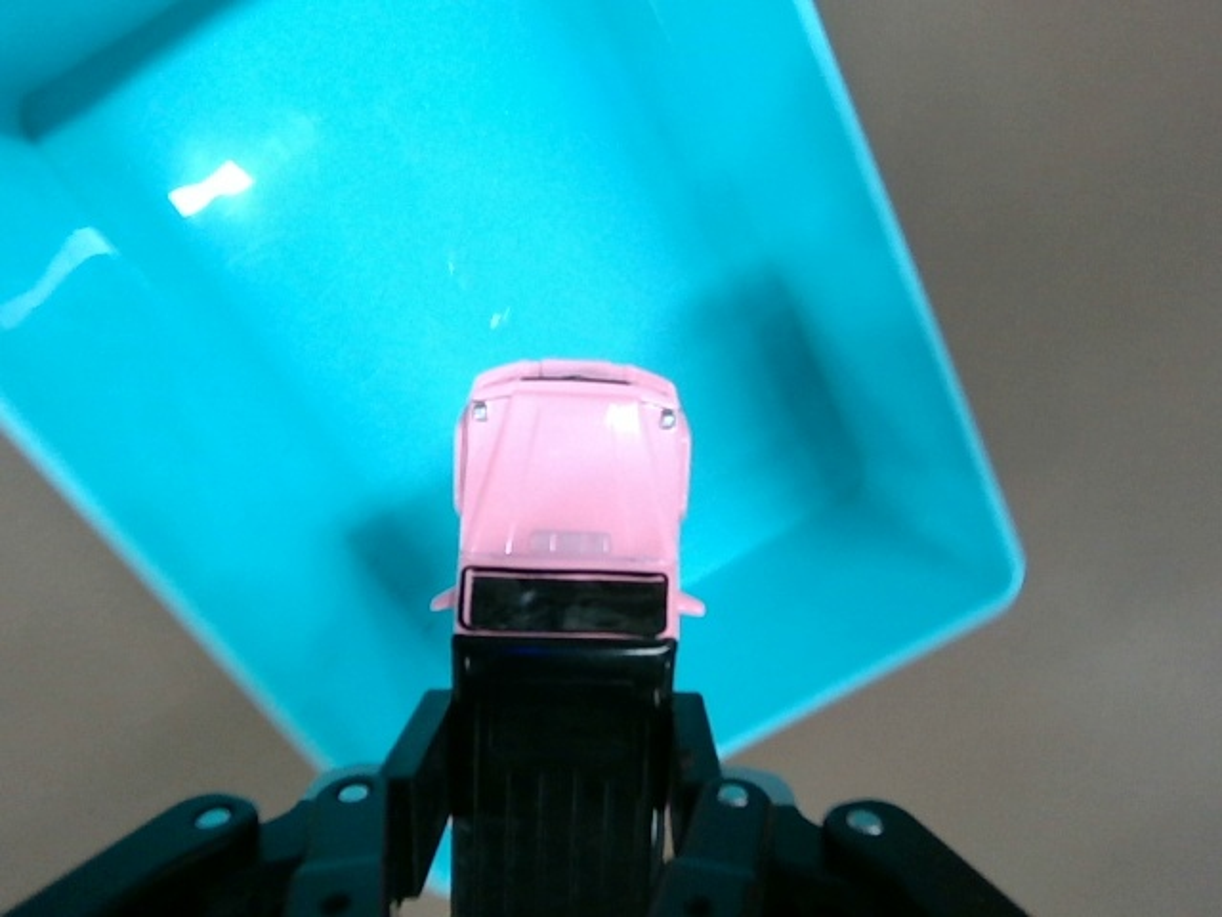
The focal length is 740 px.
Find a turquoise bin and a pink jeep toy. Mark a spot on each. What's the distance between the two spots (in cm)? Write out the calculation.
Turquoise bin: at (291, 214), depth ≈ 25.1 cm
Pink jeep toy: at (569, 447), depth ≈ 16.1 cm
Difference in the image plane ≈ 13.0 cm
Depth difference = 25.1 − 16.1 = 9.0 cm
Straight-line distance = √(difference in the image plane² + depth difference²) = √(13.0² + 9.0²) = 15.8 cm
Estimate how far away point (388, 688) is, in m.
0.29
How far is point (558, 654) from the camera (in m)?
0.14
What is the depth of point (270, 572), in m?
0.27
